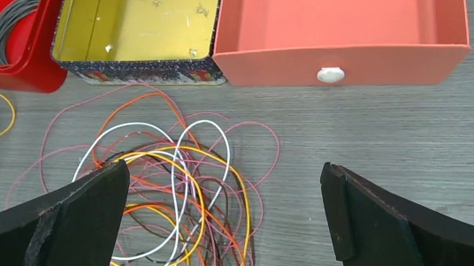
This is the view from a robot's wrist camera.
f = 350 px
- how far to the grey coil from the fingertips
Measure in m. Leave out the unit. It may not be in the frame, in which case answer "n/a".
= 0.416
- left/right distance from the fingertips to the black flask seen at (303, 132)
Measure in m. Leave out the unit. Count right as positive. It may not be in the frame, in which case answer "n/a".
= n/a
- What's the lateral misalignment of the red tray seen at (0, 79) relative to the jaws? Measure in m. Leave out the unit. Positive means right. It may not be in the frame, in which case answer "n/a".
= -0.245
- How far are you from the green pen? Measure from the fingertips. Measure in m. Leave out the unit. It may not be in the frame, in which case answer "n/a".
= n/a
